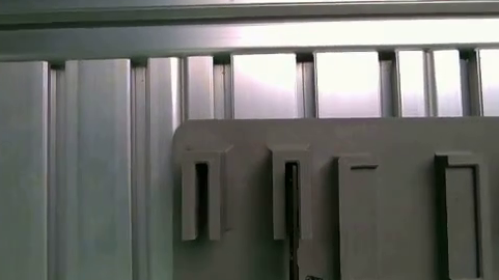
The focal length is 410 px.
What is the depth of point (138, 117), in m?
0.19
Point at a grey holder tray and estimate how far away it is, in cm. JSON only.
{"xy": [450, 229], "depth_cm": 17.6}
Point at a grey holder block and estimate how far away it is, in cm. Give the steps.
Pixel: (462, 188)
Edges: (439, 223), (488, 221)
Apparent size = sqrt((488 - 439)**2 + (223 - 221)**2) = 49 px
Actual size ~ 2.0 cm
Depth = focal length * actual size / apparent size = 410 * 2.0 / 49 = 16.7 cm
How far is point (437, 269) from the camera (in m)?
0.18
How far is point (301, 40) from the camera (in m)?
0.20
